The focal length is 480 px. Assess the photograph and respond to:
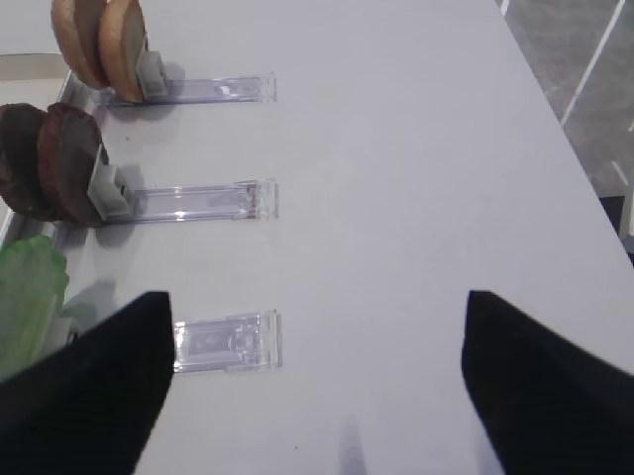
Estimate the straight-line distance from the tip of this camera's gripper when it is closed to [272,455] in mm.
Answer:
209

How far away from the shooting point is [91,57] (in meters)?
0.41

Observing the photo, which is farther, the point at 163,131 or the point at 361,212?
the point at 163,131

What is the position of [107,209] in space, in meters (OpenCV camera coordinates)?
(-0.170, -0.010, 0.389)

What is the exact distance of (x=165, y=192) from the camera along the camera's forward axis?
1.374 feet

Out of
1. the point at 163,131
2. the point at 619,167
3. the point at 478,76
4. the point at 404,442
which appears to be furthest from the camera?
the point at 619,167

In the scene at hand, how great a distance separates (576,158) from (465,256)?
156 mm

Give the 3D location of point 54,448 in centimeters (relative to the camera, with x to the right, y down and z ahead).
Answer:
(-3.8, 3.3, 7.0)

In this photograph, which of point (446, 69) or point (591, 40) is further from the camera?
point (591, 40)

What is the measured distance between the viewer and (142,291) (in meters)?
0.36

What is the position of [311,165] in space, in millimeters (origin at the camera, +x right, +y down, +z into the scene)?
(-7, -51, 436)

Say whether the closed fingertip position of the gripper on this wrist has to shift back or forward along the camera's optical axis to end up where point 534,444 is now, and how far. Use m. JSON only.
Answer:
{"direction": "back", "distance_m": 0.035}

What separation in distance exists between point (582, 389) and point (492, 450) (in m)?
0.26

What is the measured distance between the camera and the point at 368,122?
46.9cm

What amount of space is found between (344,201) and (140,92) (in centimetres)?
22.3

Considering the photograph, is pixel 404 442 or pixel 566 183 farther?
pixel 566 183

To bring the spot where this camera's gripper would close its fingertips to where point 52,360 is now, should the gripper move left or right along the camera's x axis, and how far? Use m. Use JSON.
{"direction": "left", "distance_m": 0.046}

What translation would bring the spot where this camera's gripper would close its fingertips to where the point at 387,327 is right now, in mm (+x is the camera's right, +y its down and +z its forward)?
(49, 49, 221)

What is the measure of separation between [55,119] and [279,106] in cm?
21.1

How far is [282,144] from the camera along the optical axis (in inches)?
17.79

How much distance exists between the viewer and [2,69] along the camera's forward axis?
0.50 metres

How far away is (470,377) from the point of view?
0.384ft

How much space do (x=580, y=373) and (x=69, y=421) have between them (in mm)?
81

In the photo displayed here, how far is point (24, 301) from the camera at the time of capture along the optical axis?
0.911ft

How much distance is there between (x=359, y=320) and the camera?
13.64 inches

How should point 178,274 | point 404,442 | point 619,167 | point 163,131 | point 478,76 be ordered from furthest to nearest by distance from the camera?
point 619,167, point 478,76, point 163,131, point 178,274, point 404,442

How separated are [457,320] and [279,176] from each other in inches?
7.56
